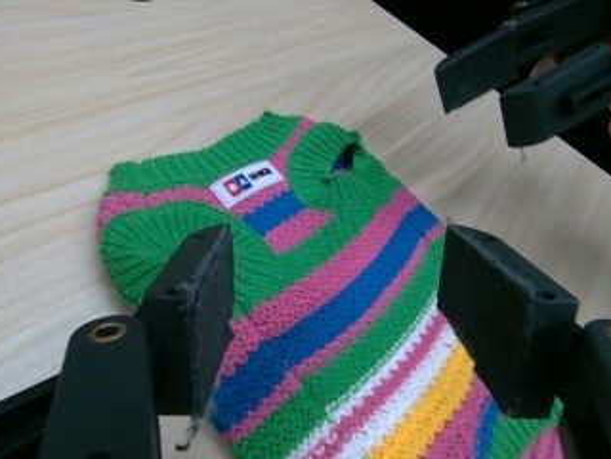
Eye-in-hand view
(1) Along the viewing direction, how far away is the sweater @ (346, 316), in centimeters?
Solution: 17.1 centimeters
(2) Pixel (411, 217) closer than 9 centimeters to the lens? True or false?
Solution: false
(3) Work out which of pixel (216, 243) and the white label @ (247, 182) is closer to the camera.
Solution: pixel (216, 243)
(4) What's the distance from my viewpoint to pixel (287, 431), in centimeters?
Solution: 13.8 centimeters
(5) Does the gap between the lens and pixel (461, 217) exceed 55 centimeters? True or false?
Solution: false
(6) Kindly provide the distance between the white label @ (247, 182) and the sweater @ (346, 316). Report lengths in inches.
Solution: 3.0 inches
